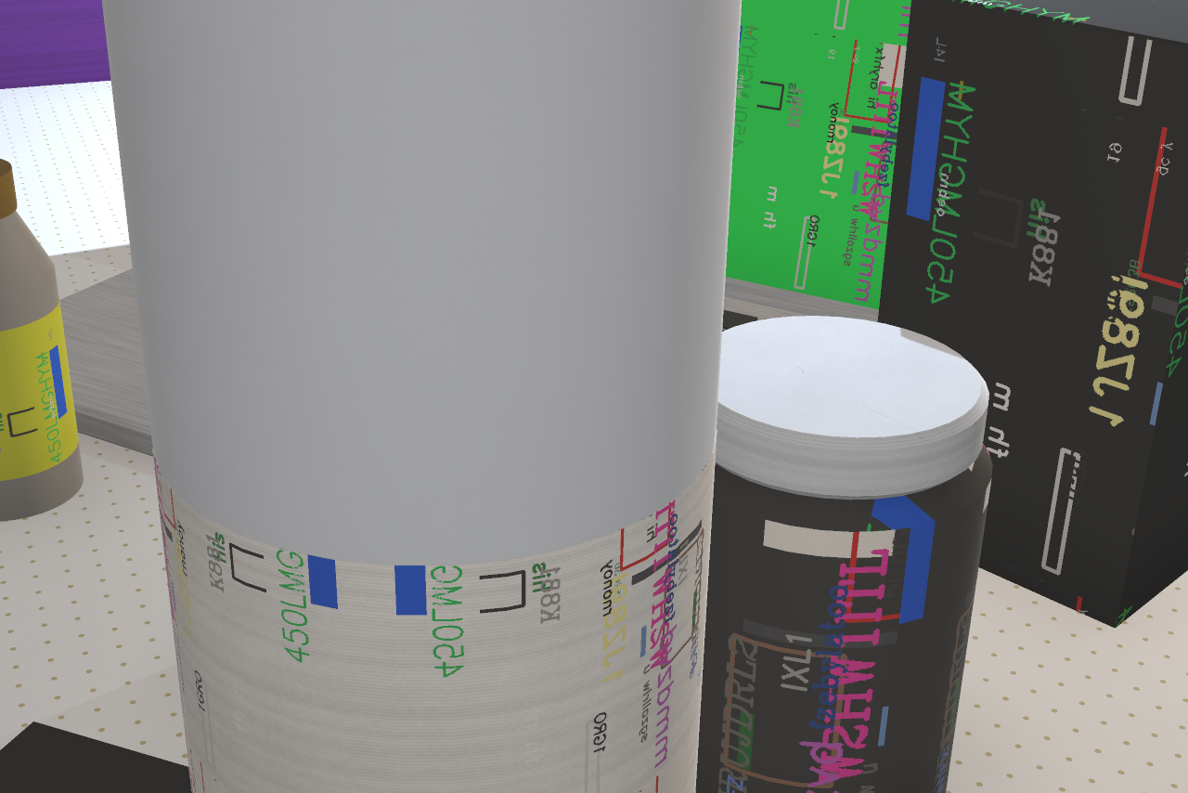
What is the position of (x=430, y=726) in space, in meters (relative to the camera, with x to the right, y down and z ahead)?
(-0.023, 0.047, 0.226)

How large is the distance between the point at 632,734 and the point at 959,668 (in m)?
0.16

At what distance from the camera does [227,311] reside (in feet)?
0.67

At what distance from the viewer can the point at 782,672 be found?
358 millimetres

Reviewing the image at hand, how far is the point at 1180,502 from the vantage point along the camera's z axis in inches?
19.07

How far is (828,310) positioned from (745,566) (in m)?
0.32

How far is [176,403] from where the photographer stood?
0.22m

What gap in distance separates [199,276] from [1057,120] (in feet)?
0.99

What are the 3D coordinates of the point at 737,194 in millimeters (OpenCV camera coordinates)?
(60, -84, 667)

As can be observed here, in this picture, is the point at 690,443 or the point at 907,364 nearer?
the point at 690,443

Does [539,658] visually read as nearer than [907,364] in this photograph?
Yes

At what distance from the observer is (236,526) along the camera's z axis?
8.68 inches

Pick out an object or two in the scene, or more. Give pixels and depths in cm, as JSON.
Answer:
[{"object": "jar", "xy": [840, 558], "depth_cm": 34.3}]

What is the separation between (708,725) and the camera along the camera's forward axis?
0.38 meters

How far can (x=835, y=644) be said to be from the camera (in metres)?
0.35

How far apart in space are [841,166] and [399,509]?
1.521 feet

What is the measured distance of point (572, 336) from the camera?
0.21m

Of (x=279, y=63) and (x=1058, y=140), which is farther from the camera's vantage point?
(x=1058, y=140)
